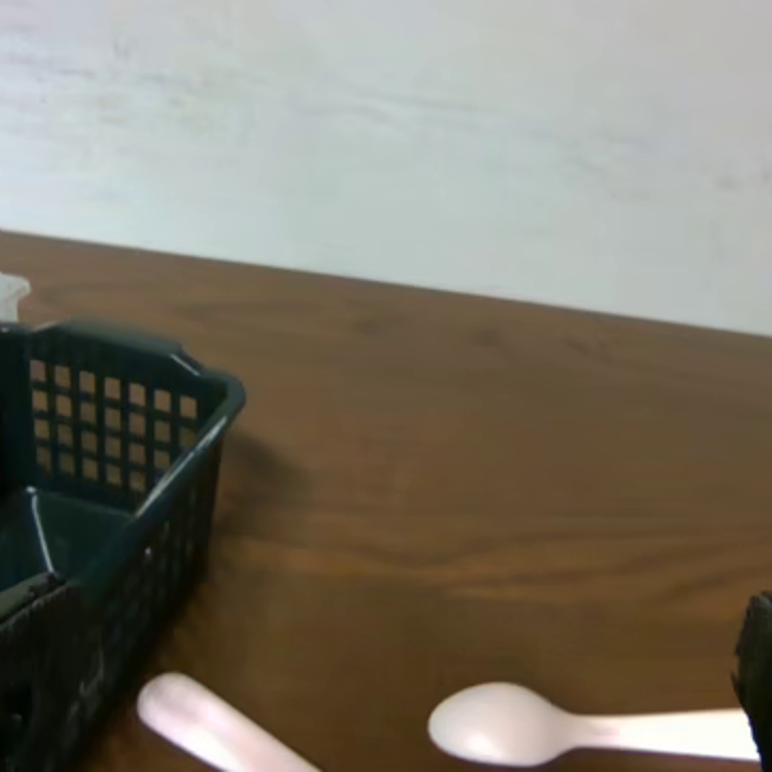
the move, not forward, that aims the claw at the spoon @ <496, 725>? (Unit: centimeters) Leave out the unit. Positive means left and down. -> (-3.3, +15.5)
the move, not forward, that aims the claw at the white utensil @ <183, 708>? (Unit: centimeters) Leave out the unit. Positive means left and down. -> (+8.4, +14.5)
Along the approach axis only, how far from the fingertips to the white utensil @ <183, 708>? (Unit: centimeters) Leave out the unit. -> 11.0
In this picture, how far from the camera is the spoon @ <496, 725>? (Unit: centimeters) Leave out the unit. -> 26.1
